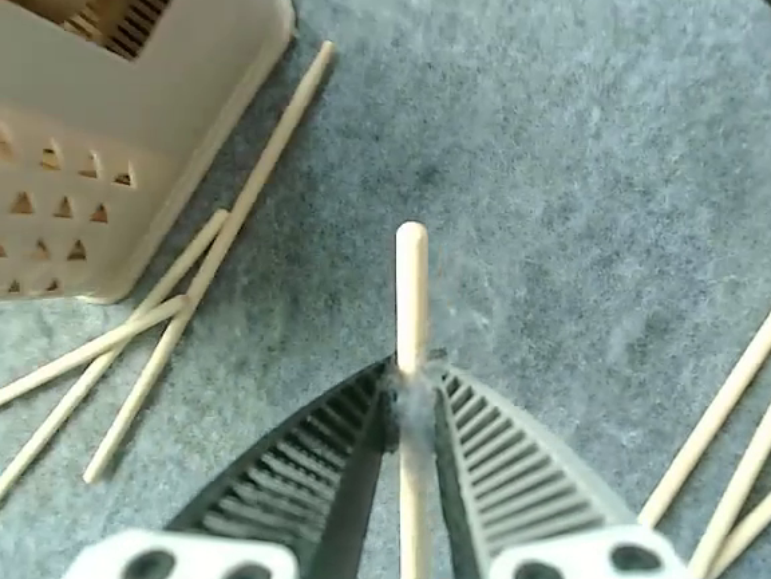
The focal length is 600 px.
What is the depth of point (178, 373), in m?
0.233
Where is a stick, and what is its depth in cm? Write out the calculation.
Position in the image: (289, 119)
Endpoints: (89, 482), (331, 44)
Span in pixels = √((331 − 89)² + (482 − 44)²) = 500 px
True span ≈ 19.0 cm
Depth = focal length × true span ÷ span in pixels = 600 × 19.0 ÷ 500 = 22.8 cm
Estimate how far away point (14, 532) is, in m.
0.249
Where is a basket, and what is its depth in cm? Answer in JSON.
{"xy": [126, 89], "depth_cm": 17.7}
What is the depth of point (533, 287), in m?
0.204
